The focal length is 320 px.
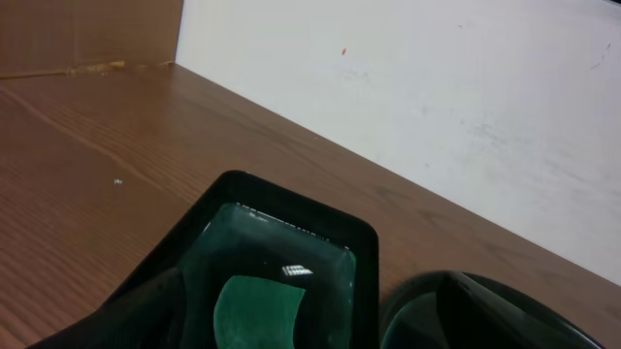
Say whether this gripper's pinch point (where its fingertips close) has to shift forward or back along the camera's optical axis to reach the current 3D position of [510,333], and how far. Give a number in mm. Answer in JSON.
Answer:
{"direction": "back", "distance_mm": 32}

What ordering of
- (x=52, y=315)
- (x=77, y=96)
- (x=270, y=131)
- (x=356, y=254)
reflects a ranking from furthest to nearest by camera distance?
(x=270, y=131) > (x=77, y=96) > (x=356, y=254) > (x=52, y=315)

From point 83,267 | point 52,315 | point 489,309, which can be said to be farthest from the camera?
point 83,267

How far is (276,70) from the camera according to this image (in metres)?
0.644

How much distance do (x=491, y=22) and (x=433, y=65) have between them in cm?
10.2

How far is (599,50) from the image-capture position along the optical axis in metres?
0.462

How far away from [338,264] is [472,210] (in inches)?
15.45

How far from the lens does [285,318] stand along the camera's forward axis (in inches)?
9.83

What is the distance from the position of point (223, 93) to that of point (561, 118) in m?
0.622

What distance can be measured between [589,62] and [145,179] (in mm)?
647

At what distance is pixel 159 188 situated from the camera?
1.197 feet

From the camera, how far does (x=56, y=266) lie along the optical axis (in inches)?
9.88

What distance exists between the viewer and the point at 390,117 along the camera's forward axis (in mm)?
604

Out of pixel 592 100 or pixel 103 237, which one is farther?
pixel 592 100

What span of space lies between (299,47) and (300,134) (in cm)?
16.8

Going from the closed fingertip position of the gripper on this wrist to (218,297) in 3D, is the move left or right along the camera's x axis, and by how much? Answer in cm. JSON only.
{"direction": "left", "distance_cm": 7.2}

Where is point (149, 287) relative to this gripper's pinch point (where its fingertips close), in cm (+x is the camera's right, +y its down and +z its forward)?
(-3.9, -0.6, -1.8)

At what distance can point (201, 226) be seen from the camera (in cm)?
32.3

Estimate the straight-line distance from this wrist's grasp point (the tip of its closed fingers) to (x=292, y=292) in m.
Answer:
0.187

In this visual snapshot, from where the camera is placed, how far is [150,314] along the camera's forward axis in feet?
0.249

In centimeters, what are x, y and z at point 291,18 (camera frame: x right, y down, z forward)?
(-3.9, -29.6, 59.3)

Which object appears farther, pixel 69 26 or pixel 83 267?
pixel 69 26

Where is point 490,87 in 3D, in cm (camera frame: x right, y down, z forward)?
(30.1, -14.8, 52.7)

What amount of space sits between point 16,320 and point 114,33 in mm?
511

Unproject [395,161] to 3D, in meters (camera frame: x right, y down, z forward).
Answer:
(0.168, -0.028, 0.635)

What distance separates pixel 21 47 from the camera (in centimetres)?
44.1
